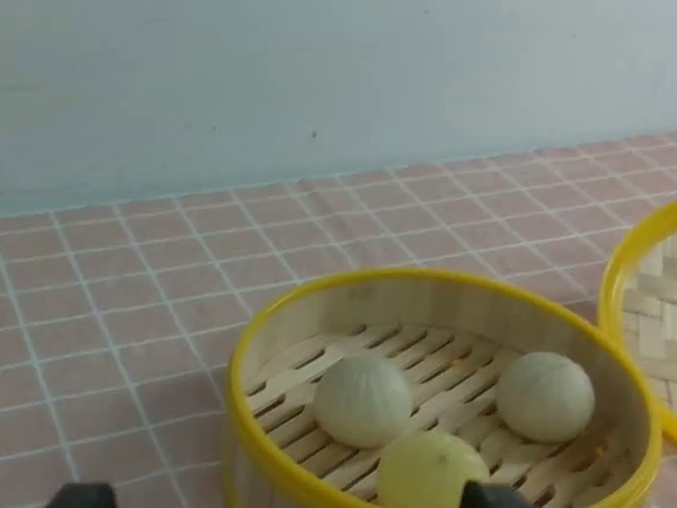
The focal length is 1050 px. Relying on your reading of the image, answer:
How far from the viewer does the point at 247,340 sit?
0.57 m

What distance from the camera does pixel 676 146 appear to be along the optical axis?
1016 millimetres

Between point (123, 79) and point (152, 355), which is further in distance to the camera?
point (123, 79)

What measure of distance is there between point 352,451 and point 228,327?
0.16 meters

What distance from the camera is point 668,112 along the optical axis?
3.385ft

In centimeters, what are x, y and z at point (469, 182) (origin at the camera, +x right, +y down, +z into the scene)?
(11.0, -6.1, 90.8)

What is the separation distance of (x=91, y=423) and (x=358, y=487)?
16.1 centimetres

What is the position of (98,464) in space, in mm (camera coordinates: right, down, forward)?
(-130, 114, 561)

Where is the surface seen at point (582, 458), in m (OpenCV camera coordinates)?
(0.129, 0.109, 0.573)

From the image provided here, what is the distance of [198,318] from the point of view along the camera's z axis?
0.69m

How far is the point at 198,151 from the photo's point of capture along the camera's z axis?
0.84m

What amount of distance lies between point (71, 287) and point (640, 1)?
556mm

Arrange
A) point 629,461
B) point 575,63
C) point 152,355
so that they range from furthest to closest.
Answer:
point 575,63 → point 152,355 → point 629,461

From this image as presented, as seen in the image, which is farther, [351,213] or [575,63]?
[575,63]

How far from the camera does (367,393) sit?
544 mm

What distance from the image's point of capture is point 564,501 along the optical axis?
0.54 meters

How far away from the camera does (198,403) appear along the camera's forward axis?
2.015 feet

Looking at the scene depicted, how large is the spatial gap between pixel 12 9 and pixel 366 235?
0.30 meters

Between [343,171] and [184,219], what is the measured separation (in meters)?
0.17

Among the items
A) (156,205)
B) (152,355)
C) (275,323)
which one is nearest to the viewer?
(275,323)

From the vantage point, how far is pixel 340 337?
64.2 centimetres

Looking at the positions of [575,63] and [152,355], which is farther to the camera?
[575,63]

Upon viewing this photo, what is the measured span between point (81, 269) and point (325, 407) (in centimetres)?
25.4
